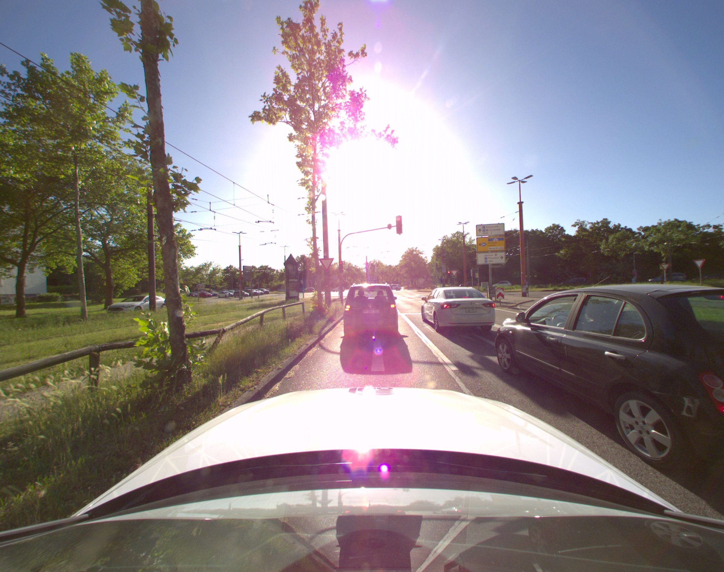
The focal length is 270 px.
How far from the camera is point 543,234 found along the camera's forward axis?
6647 cm

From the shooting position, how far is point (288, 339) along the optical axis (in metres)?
6.97

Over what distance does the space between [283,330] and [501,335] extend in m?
5.70

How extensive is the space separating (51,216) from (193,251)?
410 inches

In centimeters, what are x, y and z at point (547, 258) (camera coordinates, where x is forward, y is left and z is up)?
(5864, -3894, 561)

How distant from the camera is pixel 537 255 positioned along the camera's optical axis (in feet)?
194

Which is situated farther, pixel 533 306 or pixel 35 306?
pixel 35 306

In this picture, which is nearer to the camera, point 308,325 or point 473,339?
point 473,339

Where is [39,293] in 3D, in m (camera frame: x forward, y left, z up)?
(39.38, 47.66, -1.32)

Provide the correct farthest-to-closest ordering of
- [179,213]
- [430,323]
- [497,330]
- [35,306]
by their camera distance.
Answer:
[35,306], [430,323], [497,330], [179,213]

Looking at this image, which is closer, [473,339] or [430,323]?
[473,339]

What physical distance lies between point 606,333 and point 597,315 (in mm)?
492

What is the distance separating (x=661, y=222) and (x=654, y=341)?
44.1 meters

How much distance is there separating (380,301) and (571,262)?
7134cm

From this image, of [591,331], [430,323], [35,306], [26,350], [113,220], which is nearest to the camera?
[591,331]

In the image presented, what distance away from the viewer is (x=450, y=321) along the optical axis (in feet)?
27.0

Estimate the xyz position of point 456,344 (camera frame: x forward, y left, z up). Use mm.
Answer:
(7005, -2303, -1526)

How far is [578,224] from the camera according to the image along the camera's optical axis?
62460mm

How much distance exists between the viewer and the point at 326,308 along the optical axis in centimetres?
1286

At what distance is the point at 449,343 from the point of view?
23.4 ft

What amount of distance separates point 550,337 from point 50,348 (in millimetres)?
10976

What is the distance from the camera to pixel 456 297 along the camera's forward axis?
27.9 feet

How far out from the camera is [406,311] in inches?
635
